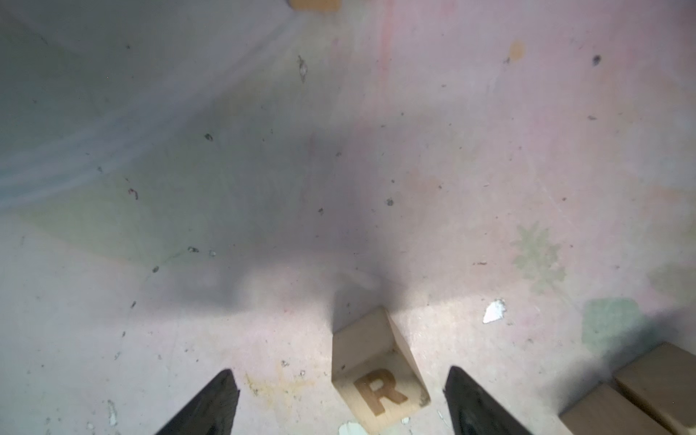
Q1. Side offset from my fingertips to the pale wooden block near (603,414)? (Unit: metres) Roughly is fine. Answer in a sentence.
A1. Measured sideways from the fingers, the position of the pale wooden block near (603,414) is 0.13 metres right.

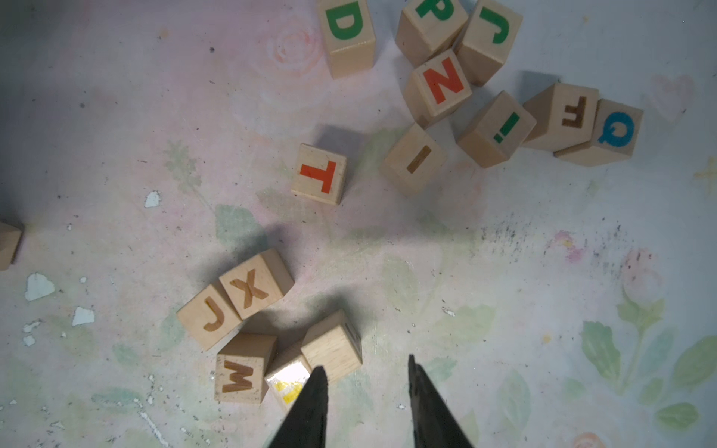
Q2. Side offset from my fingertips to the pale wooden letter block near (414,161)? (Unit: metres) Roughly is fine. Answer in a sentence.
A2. Measured sideways from the fingers, the position of the pale wooden letter block near (414,161) is 0.03 metres right.

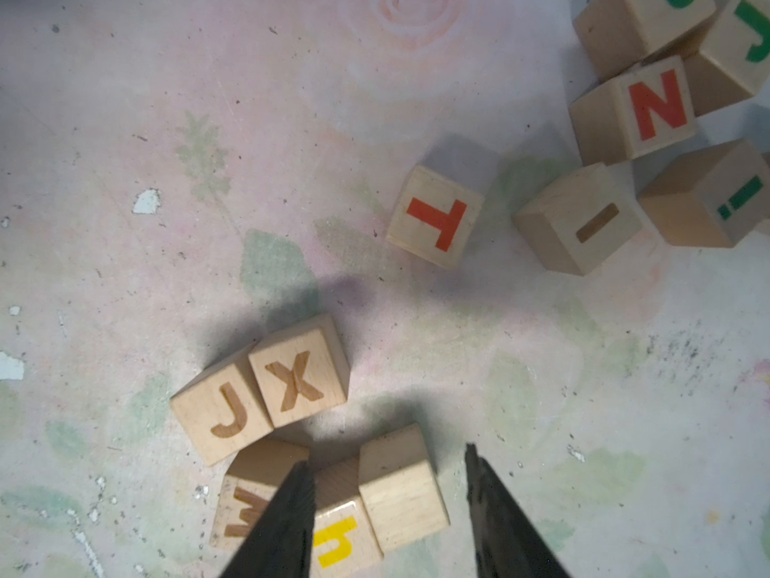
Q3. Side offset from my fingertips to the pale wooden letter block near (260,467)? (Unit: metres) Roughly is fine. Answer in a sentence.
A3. Measured sideways from the fingers, the position of the pale wooden letter block near (260,467) is 0.05 metres left.

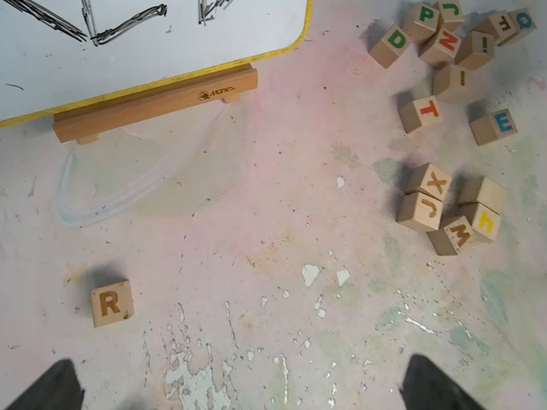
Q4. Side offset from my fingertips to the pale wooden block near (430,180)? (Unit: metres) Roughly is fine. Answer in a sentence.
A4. Measured sideways from the fingers, the position of the pale wooden block near (430,180) is 0.20 metres right.

